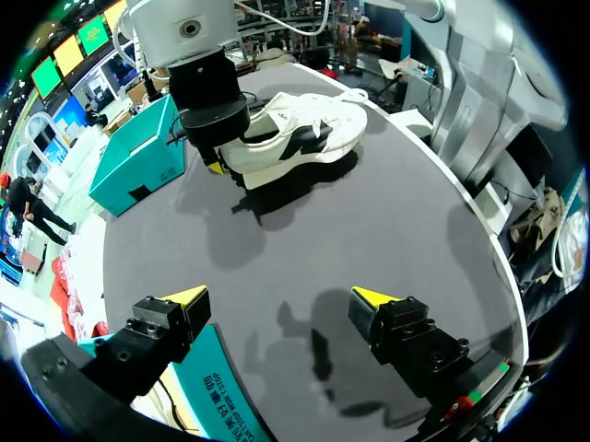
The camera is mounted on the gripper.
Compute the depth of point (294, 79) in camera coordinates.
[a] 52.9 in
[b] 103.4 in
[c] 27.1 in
c

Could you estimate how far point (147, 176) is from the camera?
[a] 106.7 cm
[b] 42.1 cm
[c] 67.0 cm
b

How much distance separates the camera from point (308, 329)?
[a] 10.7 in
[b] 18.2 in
a

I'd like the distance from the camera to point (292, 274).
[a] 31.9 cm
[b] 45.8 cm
a

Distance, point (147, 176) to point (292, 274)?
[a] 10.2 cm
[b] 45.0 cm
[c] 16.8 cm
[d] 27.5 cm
b

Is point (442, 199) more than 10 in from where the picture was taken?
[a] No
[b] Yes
b

